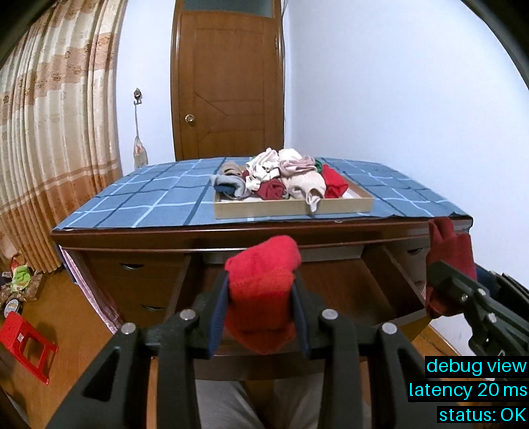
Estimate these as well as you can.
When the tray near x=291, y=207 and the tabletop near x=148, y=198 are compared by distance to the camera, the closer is the tray.
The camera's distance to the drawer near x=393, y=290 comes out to thirty-three centimetres.
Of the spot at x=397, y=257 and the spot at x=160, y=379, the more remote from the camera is the spot at x=397, y=257.
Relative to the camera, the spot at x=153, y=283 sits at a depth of forty-four centimetres.
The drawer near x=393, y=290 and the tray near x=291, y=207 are twenty-seven centimetres apart.
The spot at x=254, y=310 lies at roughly eleven centimetres from the camera.
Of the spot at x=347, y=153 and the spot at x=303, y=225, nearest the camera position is the spot at x=303, y=225.
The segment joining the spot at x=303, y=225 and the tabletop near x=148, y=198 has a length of thirty-six centimetres.
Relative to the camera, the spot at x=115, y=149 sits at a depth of one hundred nine centimetres.
